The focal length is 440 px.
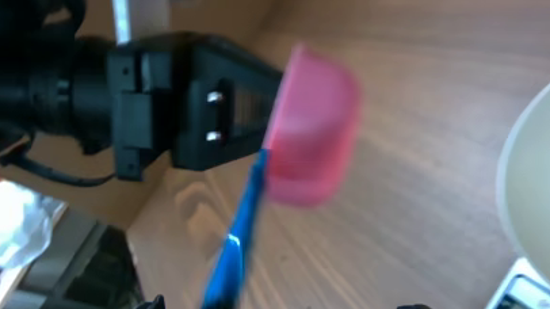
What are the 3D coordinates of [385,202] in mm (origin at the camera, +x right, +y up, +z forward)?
(115, -50, 454)

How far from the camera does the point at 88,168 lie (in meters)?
0.871

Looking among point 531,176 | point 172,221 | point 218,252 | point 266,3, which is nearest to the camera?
point 531,176

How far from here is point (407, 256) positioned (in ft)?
1.331

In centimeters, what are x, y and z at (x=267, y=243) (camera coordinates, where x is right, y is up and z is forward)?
(-0.9, -11.6, 57.1)

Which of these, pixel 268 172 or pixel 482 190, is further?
pixel 482 190

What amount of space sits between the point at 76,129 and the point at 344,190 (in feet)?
1.099

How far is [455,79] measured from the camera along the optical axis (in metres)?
0.459

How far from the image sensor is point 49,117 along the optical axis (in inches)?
9.11

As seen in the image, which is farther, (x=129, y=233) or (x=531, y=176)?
(x=129, y=233)

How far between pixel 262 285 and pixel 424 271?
0.223 metres

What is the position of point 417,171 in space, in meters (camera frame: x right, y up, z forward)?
(0.145, -0.017, 0.441)

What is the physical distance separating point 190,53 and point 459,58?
353 millimetres

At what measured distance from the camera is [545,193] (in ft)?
0.892

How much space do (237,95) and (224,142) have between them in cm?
2.6

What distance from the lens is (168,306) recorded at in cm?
68.2

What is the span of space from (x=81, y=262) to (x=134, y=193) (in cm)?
165.6

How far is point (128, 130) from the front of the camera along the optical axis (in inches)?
8.14

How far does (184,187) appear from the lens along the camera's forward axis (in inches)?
32.59

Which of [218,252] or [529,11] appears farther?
[218,252]

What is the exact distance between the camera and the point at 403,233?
41.9 cm

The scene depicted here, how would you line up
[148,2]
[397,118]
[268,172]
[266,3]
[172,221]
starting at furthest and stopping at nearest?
[266,3] > [172,221] > [397,118] > [148,2] > [268,172]

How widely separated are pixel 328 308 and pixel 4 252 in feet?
6.270
